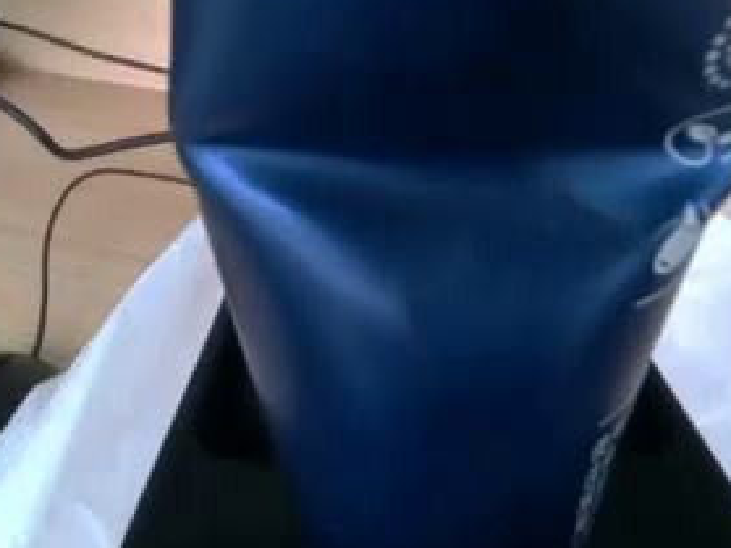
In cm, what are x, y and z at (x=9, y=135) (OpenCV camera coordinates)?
(-21.0, -8.2, 49.6)

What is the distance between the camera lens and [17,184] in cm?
45.4

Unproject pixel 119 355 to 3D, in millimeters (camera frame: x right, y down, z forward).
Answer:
(-60, 20, 211)

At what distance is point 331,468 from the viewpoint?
0.062m

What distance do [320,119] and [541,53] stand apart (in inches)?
0.52

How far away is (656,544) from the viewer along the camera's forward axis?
0.244 ft

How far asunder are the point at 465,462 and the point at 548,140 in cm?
2.3

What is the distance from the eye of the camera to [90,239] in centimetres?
41.5

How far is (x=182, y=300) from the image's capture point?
0.226 m

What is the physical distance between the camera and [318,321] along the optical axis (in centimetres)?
5.5

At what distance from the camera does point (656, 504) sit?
78 mm

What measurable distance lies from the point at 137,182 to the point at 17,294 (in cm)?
9.5

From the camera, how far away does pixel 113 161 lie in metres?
0.468

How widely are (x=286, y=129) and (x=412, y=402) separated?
0.020 meters

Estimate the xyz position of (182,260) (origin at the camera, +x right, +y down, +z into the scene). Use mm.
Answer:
(-48, -3, 226)

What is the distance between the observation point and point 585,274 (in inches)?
2.09

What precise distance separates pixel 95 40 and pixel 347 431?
1.696 ft
